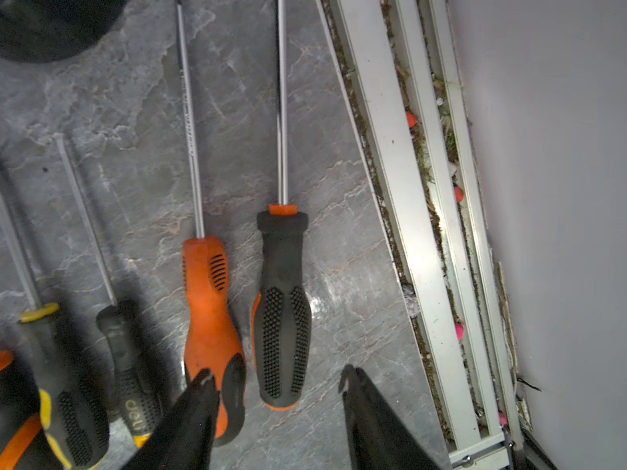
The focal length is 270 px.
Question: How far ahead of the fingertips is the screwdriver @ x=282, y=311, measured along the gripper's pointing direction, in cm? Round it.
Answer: 3 cm

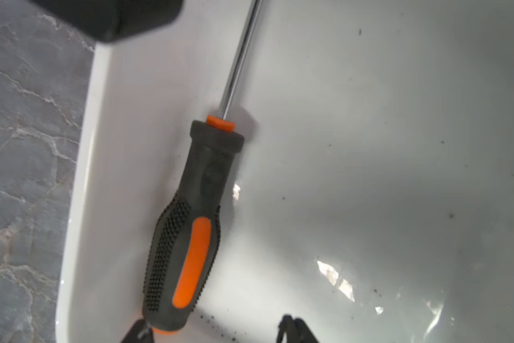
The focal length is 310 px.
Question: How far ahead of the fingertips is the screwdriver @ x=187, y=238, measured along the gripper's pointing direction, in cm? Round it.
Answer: 5 cm

